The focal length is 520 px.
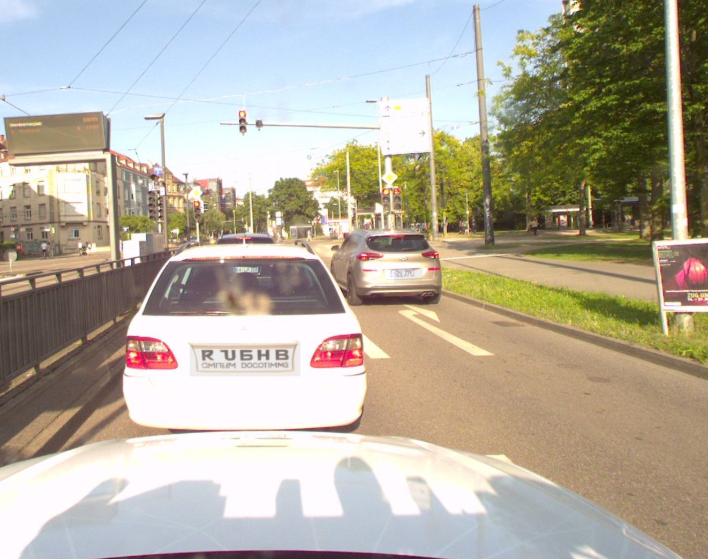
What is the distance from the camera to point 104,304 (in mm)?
6889

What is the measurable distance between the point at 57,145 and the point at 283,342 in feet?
21.6

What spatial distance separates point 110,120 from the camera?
803cm

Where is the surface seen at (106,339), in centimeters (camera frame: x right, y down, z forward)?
(-331, 81, 645)

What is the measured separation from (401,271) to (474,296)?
1943 millimetres

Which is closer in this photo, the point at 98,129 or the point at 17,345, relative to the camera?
the point at 17,345

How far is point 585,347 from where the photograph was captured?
7.69 meters

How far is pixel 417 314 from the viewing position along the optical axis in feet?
34.6

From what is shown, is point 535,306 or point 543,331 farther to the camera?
point 535,306

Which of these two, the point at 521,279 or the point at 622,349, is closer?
the point at 622,349

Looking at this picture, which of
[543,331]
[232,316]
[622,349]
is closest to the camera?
[232,316]

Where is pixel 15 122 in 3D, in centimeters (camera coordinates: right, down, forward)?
(-549, -249, 732)

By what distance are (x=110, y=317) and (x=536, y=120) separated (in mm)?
22082

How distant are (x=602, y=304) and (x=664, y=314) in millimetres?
2063

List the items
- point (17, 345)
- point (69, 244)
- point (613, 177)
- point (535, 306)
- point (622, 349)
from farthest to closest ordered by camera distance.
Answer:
point (69, 244), point (613, 177), point (535, 306), point (622, 349), point (17, 345)

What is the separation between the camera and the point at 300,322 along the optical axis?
3429mm

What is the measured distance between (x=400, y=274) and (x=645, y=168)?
33.4 feet

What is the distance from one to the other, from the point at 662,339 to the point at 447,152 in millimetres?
46175

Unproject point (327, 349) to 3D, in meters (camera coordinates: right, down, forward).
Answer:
(-0.22, 0.46, 3.59)

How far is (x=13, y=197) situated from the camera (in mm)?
68490

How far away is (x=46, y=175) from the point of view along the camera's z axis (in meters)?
66.0

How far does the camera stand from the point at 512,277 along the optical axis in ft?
48.4

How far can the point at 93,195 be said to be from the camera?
230 feet
